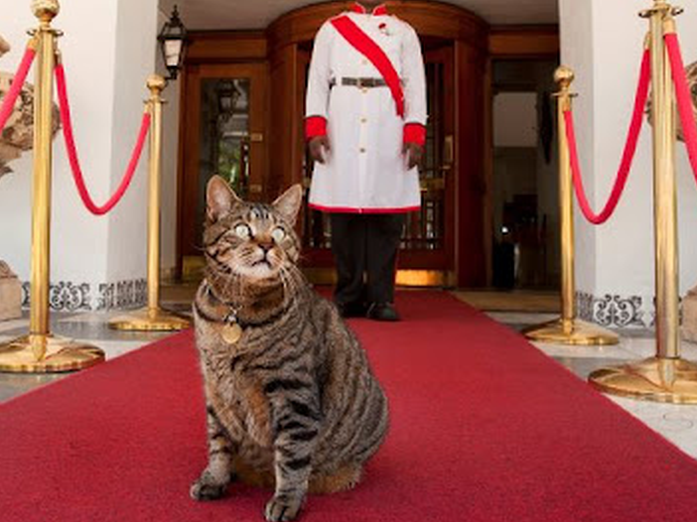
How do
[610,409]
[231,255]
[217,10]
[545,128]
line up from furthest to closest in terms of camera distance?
[545,128] → [217,10] → [610,409] → [231,255]

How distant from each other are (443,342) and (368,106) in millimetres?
1417

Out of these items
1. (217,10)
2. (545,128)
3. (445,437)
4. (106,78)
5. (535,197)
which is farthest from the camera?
(535,197)

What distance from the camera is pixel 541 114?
9785 mm

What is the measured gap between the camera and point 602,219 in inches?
119

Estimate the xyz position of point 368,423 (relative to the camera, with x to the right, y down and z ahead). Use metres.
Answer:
(0.03, 0.28, 1.37)

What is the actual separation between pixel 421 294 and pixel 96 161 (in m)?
3.35

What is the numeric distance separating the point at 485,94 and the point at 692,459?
23.5 feet

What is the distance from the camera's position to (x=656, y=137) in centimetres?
229

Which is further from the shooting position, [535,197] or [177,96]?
[535,197]

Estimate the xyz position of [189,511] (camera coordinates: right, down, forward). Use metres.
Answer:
(-0.25, 0.39, 1.20)

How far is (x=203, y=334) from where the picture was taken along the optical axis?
4.12ft

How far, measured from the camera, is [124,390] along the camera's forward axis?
6.89 feet

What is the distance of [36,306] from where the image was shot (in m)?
2.42

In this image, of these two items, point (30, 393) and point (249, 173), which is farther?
point (249, 173)

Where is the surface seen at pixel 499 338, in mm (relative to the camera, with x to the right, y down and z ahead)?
(660, 333, 3494)

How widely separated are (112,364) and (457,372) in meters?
1.16

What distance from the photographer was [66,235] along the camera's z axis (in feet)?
13.4

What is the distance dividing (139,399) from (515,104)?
11376 millimetres

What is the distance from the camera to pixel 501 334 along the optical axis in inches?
144

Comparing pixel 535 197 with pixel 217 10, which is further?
pixel 535 197

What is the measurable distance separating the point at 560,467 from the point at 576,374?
1141mm

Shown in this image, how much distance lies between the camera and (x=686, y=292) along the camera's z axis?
3.91 metres
